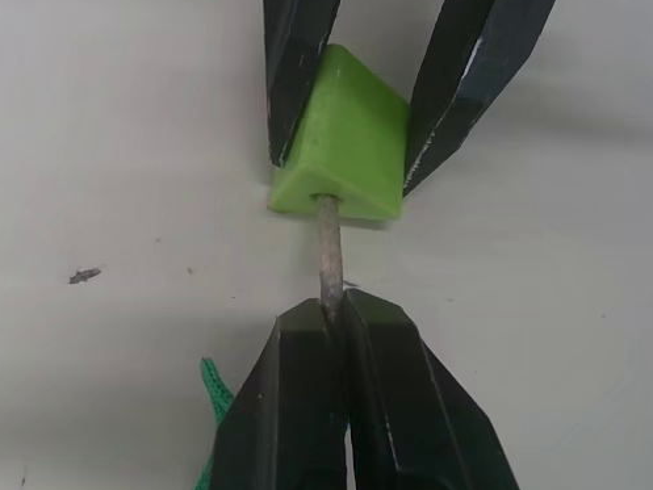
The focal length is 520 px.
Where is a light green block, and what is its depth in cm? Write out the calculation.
Pixel: (347, 150)
Opposite edges: (336, 195), (348, 50)
Apparent size = √((348 - 336)² + (195 - 50)²) = 145 px
True size ≈ 3.1 cm
Depth = focal length × true size / apparent size = 520 × 3.1 / 145 = 11.1 cm
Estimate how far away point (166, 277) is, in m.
0.120
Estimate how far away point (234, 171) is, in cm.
13.0
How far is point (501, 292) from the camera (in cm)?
12.3
